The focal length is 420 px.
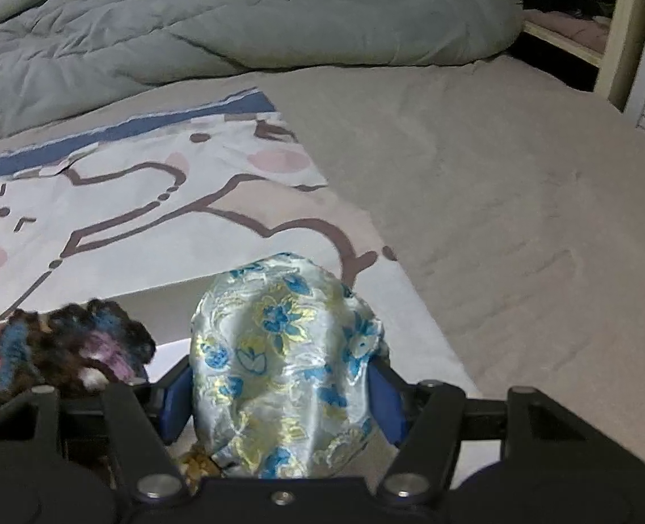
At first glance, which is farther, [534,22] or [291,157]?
[534,22]

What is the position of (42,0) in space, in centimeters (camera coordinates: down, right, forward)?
(-60.2, -62.0, 66.7)

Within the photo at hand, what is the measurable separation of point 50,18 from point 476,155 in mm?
837

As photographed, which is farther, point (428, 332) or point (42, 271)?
point (42, 271)

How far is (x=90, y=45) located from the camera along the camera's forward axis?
0.553 metres

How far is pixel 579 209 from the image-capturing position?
0.441 m

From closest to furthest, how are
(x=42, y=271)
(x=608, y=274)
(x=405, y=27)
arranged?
1. (x=42, y=271)
2. (x=608, y=274)
3. (x=405, y=27)

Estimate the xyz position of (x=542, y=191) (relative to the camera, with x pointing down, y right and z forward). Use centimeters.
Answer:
(-8.5, 27.0, 46.2)

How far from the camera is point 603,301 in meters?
0.341

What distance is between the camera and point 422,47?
738 millimetres

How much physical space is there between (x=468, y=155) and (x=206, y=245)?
0.355 meters

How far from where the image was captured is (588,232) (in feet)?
1.355

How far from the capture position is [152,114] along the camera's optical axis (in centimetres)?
53.5

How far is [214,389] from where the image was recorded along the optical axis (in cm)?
11.7

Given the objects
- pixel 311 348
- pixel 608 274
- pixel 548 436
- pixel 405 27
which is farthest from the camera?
pixel 405 27

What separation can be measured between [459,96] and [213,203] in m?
0.492

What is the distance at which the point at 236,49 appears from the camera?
0.640m

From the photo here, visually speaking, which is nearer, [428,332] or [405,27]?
[428,332]

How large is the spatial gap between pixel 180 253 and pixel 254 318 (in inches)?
8.69

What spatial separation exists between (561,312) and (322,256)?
220mm

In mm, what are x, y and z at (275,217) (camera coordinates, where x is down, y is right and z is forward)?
(-38, -40, 357)

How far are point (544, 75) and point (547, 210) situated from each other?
55.7 centimetres

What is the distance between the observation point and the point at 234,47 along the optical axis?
0.636 m
